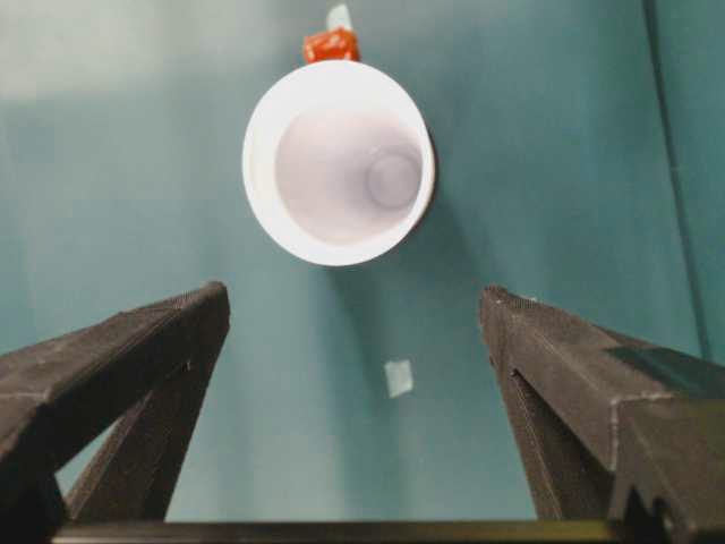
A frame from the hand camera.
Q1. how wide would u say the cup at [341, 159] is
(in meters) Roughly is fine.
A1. 0.07

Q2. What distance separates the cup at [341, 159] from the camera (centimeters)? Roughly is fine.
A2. 32

